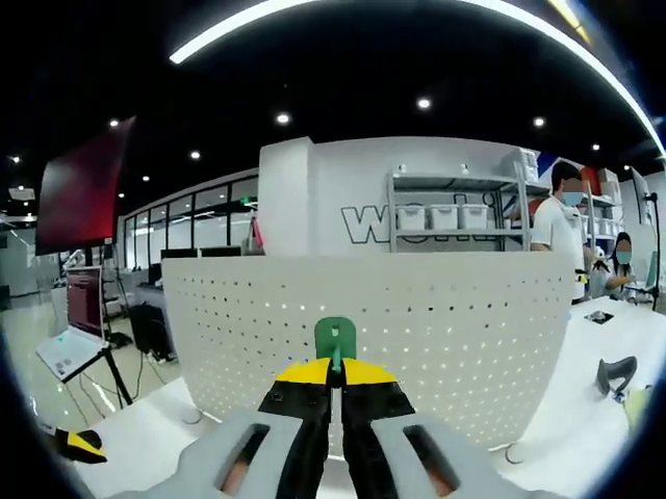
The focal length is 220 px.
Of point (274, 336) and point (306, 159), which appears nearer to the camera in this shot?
point (274, 336)

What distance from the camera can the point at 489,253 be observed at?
0.211 meters

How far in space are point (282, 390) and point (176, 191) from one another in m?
5.445

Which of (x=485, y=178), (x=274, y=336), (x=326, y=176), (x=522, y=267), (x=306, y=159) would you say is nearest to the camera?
(x=522, y=267)

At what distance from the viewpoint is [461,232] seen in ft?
6.069

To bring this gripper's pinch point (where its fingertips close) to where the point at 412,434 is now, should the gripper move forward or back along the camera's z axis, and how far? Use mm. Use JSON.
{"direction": "back", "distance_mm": 79}

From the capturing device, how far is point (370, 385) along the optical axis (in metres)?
0.079

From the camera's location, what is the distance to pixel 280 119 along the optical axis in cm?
207.7

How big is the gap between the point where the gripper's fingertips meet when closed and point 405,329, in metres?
0.134

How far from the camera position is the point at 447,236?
2.380 m

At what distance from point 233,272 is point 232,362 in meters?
0.156

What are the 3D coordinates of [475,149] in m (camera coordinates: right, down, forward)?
(1.872, -1.460, 2.278)

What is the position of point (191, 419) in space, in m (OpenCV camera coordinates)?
(-0.335, 0.378, 0.320)

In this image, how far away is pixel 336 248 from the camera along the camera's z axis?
2735mm

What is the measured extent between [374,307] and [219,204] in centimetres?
421.6

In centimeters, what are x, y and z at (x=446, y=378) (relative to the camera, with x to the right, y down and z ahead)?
(14.4, 15.9, 22.9)

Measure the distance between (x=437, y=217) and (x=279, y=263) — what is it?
1.975m

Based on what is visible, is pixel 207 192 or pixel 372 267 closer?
pixel 372 267

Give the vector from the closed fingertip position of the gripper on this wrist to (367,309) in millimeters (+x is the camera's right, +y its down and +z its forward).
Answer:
(25, 5, 121)

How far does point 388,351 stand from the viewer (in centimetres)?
24.5

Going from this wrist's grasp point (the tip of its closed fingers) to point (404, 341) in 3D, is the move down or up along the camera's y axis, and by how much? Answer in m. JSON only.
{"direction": "down", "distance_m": 0.045}

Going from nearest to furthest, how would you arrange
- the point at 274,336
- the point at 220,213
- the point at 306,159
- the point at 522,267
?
1. the point at 522,267
2. the point at 274,336
3. the point at 306,159
4. the point at 220,213

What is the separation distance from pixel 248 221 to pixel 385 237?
2.304 m

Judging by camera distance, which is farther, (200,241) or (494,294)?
(200,241)

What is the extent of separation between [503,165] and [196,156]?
14.751 ft

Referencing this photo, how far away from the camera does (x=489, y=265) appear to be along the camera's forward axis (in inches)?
8.33

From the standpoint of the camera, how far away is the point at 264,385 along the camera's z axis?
11.57 inches
